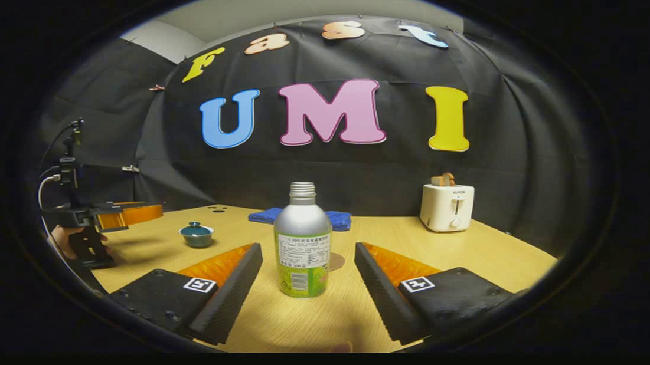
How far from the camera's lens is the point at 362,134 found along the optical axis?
60.1 centimetres

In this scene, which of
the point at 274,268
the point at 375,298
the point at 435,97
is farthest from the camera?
the point at 435,97

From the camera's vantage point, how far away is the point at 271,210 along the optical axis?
647 mm

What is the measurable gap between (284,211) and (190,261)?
264mm

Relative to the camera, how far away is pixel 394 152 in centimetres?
59.5

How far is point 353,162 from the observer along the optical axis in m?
0.630

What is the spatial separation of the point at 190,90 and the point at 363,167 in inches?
36.44

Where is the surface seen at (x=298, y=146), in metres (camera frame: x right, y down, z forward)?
(-0.096, -0.152, 0.648)

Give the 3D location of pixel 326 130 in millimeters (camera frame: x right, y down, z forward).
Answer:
(9, -213, 617)

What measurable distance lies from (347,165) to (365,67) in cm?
46.8

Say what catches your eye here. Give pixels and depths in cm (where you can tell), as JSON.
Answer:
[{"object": "teacup", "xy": [196, 234], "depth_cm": 29.9}, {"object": "coaster", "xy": [336, 262], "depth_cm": 30.6}, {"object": "water bottle", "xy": [301, 240]}]

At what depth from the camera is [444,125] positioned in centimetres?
52.1

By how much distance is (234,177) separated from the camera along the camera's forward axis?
0.718 meters

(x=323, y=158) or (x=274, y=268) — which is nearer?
(x=274, y=268)

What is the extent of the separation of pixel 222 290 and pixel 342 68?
30.14 inches

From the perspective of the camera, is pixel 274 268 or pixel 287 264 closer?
pixel 287 264

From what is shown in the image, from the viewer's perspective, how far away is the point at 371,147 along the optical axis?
0.607m

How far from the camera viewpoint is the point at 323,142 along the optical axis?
630 mm
